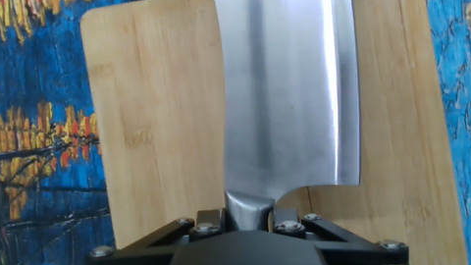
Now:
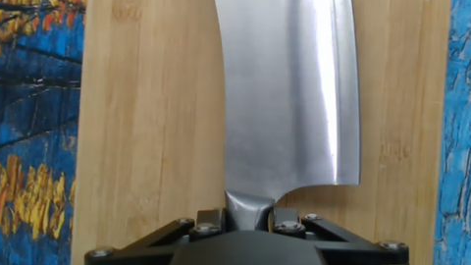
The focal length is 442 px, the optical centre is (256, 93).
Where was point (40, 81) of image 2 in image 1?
[71, 217]
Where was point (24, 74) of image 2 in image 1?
[54, 213]
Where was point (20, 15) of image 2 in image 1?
[37, 158]
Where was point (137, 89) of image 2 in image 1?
[164, 208]
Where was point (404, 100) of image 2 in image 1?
[414, 162]
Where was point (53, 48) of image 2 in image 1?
[76, 183]
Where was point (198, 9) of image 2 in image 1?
[204, 120]
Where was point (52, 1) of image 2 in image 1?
[64, 139]
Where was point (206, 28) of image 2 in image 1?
[215, 137]
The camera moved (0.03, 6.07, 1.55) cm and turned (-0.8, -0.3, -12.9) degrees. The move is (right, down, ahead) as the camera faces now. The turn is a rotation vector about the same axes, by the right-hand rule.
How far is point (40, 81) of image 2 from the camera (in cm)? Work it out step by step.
Match in image 1: (71, 217)
Lens distortion: small
With the camera's turn undone = (71, 217) rotated by (0.8, 0.3, 12.9) degrees = (52, 166)
Parallax in y = 166 - 81 = 85 px
Pixels from centre = 166 - 93 = 73 px
Depth = (focal length * move down - pixels from centre * move ahead) / parallax = (442 * 6.07 - 73 * 1.55) / 85 = (2682.94 - 113.15) / 85 = 2569.79 / 85 = 30.2 cm
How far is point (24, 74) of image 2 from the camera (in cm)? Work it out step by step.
Match in image 1: (54, 213)
Lens distortion: small
With the camera's turn undone = (54, 213) rotated by (0.8, 0.3, 12.9) degrees = (37, 159)
Parallax in y = 159 - 74 = 85 px
Pixels from centre = 159 - 93 = 66 px
Depth = (focal length * move down - pixels from centre * move ahead) / parallax = (442 * 6.07 - 66 * 1.55) / 85 = (2682.94 - 102.3) / 85 = 2580.64 / 85 = 30.4 cm
